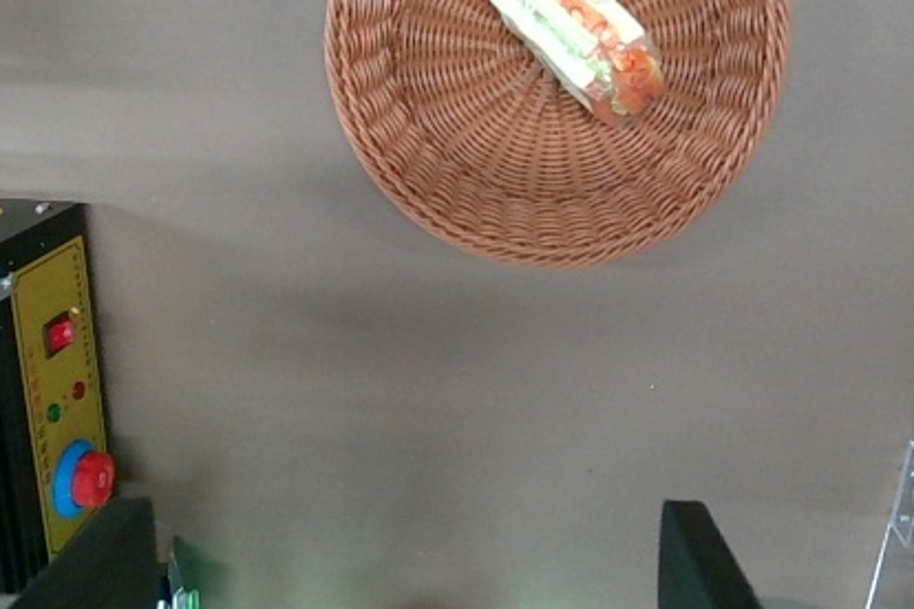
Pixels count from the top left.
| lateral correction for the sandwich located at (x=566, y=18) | Right. |
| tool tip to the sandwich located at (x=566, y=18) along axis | 13.7 inches. |
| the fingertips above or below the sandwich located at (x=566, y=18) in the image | Below. |
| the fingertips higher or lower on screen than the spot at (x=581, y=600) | Higher. |
